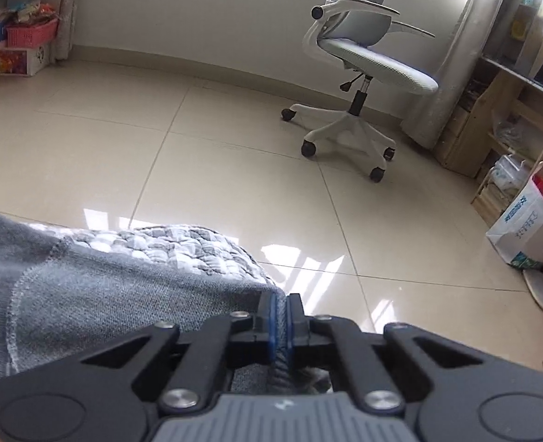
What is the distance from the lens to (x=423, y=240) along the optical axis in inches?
45.50

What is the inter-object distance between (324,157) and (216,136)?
463 millimetres

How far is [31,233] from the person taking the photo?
193mm

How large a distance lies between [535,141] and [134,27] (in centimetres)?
232.3

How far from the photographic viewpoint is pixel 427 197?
146.1 centimetres

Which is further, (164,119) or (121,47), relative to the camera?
(121,47)

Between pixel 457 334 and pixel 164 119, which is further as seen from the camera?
pixel 164 119

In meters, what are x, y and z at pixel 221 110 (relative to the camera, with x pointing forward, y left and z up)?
(1.537, 0.232, 0.511)

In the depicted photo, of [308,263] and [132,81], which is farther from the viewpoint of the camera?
[132,81]

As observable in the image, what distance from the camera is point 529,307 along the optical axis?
1028mm

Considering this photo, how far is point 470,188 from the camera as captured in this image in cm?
174.9

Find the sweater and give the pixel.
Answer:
(71, 292)

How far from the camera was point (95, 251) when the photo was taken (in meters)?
0.20

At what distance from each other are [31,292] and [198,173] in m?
0.96

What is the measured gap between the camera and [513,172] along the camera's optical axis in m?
1.33

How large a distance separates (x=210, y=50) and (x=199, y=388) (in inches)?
77.72

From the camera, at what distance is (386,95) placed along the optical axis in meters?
1.95

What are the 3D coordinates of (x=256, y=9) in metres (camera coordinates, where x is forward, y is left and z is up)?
(1.613, 0.087, 1.143)
